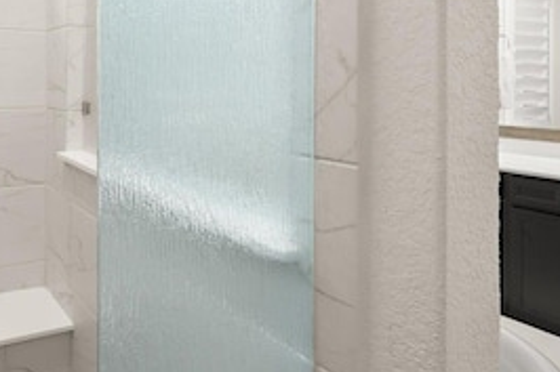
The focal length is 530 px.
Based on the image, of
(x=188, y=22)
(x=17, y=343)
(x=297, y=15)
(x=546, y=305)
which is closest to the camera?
(x=188, y=22)

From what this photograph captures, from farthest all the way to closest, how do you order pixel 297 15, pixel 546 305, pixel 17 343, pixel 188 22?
1. pixel 546 305
2. pixel 17 343
3. pixel 297 15
4. pixel 188 22

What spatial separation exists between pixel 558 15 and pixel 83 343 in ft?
8.86

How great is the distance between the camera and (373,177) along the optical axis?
0.67 m

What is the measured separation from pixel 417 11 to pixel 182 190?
1.06ft

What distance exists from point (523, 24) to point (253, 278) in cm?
284

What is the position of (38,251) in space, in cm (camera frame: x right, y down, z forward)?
(-87, 24, 183)

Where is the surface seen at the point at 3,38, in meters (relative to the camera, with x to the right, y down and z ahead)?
(-0.95, -0.50, 1.62)

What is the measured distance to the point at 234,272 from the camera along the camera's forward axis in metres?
0.68

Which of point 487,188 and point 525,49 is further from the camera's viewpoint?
point 525,49

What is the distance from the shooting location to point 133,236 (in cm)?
58

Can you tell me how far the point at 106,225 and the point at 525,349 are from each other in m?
1.12

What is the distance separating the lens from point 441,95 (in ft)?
1.99

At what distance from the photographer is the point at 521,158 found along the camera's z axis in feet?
9.77

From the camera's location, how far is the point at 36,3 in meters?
1.66

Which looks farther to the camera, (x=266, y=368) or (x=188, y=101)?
(x=266, y=368)

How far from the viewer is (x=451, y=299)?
65 centimetres

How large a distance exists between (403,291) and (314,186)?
15cm

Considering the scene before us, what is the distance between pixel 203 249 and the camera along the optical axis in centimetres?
64

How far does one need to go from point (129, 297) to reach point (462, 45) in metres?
0.45

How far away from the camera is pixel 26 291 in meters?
1.82

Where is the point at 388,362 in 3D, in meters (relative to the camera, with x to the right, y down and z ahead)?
(0.11, 0.19, 0.70)

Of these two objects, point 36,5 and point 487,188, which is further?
point 36,5
